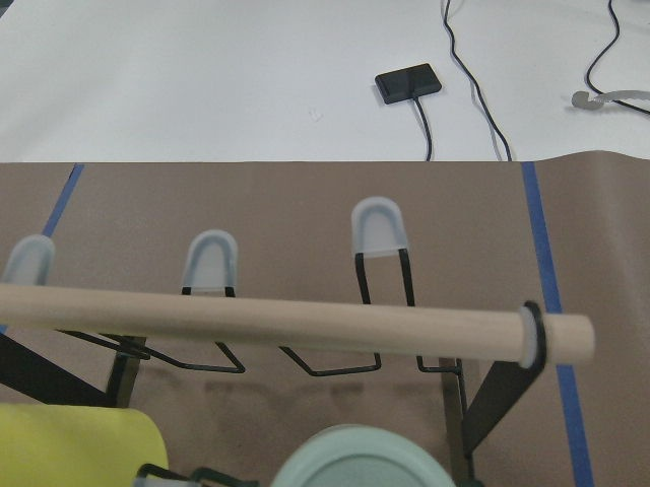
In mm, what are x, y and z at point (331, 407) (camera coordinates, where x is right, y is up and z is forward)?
(4, -103, 299)

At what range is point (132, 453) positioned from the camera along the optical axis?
0.189m

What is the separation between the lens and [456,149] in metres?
0.543

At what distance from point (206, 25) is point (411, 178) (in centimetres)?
51.1

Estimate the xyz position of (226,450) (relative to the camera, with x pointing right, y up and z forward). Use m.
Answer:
(-0.061, -0.128, 0.292)

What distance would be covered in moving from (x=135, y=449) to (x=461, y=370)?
196 mm

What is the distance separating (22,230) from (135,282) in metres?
0.129

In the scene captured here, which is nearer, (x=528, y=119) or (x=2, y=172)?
(x=2, y=172)

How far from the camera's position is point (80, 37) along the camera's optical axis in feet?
2.468

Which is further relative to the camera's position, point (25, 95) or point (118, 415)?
point (25, 95)

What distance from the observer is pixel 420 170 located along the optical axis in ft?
1.302

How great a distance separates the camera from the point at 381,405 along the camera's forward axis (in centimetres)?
29.6

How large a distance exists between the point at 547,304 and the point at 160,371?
0.883 feet

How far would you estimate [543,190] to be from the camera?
371mm

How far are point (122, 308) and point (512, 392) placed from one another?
12.9cm

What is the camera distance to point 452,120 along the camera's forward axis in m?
0.568

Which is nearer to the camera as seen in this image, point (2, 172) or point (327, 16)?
point (2, 172)

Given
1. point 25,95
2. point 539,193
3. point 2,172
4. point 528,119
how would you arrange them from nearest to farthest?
1. point 539,193
2. point 2,172
3. point 528,119
4. point 25,95

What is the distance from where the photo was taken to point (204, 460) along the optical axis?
29.1 centimetres

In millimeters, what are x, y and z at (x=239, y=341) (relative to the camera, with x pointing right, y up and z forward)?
(-26, -30, 145)

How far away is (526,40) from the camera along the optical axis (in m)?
0.635

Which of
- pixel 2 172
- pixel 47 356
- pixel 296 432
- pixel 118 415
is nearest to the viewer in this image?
pixel 118 415

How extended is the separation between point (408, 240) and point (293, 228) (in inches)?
3.64
